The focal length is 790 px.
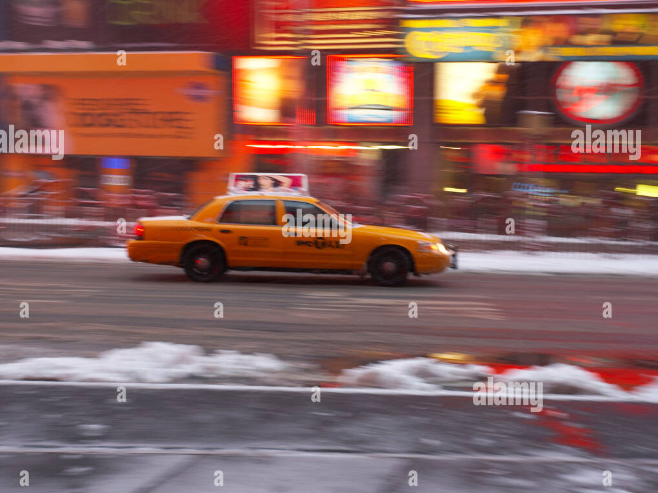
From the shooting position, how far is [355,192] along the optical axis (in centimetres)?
2515

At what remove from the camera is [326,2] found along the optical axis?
2512 cm

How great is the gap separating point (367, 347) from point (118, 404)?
10.3 feet

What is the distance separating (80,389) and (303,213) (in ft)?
22.5

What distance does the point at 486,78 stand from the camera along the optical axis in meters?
24.4

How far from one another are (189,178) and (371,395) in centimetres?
2169

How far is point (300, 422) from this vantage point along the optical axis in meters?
5.54

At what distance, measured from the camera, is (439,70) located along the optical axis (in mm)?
24615

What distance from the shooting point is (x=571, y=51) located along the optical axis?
23.3 m

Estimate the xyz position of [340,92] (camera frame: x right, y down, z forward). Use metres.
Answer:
(0.36, -4.91, 25.18)

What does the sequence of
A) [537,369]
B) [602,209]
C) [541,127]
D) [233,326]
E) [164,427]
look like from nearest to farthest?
[164,427], [537,369], [233,326], [602,209], [541,127]

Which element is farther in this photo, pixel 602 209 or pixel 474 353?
pixel 602 209

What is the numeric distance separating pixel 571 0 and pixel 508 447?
20645 millimetres

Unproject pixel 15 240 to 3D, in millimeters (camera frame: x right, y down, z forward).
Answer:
(-7350, -144, 18438)

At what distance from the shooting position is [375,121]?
82.3 feet

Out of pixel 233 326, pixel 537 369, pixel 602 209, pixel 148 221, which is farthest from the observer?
pixel 602 209

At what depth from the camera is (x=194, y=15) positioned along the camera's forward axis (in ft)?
86.9

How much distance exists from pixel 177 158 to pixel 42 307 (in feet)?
56.3

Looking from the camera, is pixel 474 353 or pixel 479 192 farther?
pixel 479 192

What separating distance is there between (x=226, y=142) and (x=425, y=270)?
15004mm

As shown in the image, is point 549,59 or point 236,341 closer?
point 236,341

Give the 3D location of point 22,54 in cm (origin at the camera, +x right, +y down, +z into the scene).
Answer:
(-1069, -669, 2747)

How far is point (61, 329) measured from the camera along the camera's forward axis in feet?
28.9
